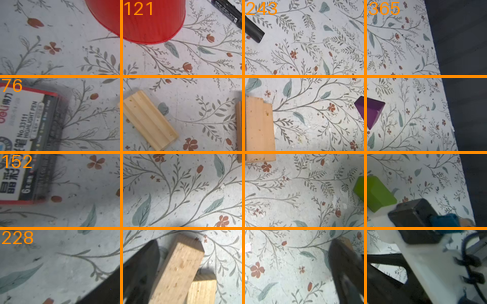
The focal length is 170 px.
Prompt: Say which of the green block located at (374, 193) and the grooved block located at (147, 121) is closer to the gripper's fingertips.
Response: The grooved block

